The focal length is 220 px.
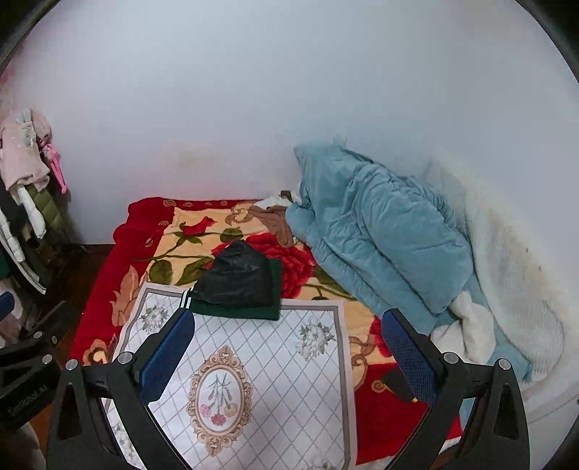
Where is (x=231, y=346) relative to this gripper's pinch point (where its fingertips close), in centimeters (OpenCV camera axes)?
(-21.9, 36.6, 63.8)

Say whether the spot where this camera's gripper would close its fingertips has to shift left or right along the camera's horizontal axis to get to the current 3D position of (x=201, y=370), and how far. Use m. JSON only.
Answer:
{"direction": "left", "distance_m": 0.321}

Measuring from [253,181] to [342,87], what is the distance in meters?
0.80

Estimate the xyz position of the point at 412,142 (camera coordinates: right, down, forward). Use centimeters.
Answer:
(84.4, -67.0, 124.0)

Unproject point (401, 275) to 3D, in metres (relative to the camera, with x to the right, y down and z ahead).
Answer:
(0.491, 0.146, 0.871)

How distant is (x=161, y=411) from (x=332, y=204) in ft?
3.82

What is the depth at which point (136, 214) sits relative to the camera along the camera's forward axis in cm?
120.6

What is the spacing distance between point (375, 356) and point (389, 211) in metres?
0.61

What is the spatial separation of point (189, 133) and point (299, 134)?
645 millimetres

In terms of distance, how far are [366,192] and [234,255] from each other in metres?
0.66

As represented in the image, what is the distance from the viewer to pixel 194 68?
84.2 centimetres

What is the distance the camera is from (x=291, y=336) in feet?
2.74

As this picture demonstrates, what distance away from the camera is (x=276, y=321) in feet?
2.86

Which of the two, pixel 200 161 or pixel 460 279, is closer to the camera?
pixel 460 279

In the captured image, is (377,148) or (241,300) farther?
(377,148)

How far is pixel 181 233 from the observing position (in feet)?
3.89

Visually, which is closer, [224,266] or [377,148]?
[224,266]

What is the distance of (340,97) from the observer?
1042mm

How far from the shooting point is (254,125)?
3.706 ft

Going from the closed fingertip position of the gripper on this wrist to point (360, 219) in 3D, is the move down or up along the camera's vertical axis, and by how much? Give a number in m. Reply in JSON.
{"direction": "up", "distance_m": 0.139}

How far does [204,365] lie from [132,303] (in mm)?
452

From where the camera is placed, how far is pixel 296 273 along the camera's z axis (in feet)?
3.52

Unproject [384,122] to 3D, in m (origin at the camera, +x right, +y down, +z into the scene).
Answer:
(0.594, -0.736, 1.149)

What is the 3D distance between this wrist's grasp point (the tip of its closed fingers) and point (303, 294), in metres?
0.88

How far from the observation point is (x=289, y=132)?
46.43 inches
